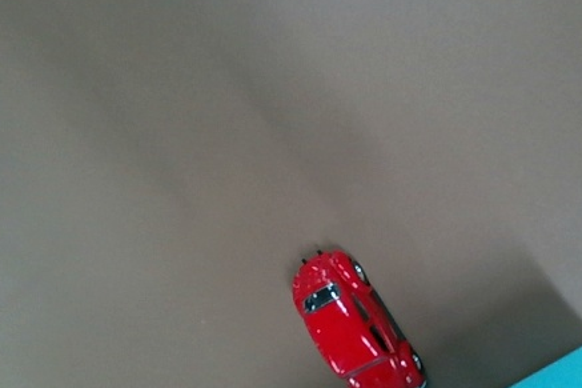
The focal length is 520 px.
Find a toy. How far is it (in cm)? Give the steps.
Position in the image: (354, 332)
Opposite edges: (321, 352), (386, 310)
Span in pixels = sqrt((386 - 321)^2 + (352 - 310)^2) = 77 px
Real span ≈ 4.7 cm
Distance from the camera = focal length * real span / span in pixels = 520 * 4.7 / 77 = 31.7 cm
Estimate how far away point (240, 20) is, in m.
0.283
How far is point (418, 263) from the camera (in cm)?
30.5
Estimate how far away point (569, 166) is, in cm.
27.6
